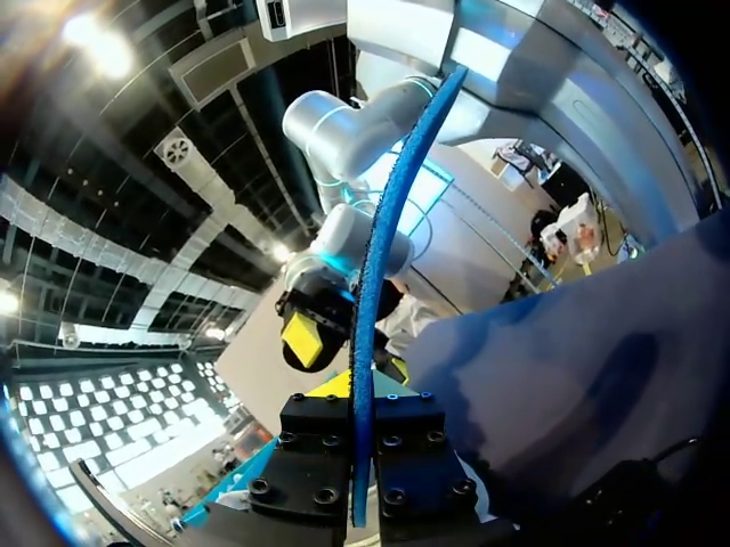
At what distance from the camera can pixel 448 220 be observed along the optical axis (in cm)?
224.9

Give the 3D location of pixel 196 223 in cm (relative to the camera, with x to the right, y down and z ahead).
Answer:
(-327.4, -108.9, 384.3)

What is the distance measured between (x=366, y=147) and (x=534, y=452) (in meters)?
0.451

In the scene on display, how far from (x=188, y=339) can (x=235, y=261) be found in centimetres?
292.8

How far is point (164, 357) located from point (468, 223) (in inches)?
303.18

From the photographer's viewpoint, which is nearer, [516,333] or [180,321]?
[516,333]

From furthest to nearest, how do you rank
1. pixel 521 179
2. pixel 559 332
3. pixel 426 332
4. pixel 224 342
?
pixel 224 342, pixel 521 179, pixel 426 332, pixel 559 332

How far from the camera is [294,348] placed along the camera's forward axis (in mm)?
172

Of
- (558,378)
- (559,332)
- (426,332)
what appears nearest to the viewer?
(558,378)

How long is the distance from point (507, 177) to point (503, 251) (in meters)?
0.924

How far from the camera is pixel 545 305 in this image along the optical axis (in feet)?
0.954

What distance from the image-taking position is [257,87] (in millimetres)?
2773

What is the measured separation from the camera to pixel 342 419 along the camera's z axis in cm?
6.8

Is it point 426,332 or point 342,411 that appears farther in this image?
point 426,332

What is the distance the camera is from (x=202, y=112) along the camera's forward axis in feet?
8.341

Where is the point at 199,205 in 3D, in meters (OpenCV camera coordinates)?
(-3.129, -1.402, 3.674)

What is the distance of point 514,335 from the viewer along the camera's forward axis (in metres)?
0.320

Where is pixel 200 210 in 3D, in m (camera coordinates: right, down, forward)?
(-3.143, -1.331, 3.748)

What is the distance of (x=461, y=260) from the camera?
2.204 metres

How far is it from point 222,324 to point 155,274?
310.7cm

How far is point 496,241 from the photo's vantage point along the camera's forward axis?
2199mm

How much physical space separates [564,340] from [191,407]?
7.086 m

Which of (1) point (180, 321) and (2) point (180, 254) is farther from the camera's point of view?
(1) point (180, 321)
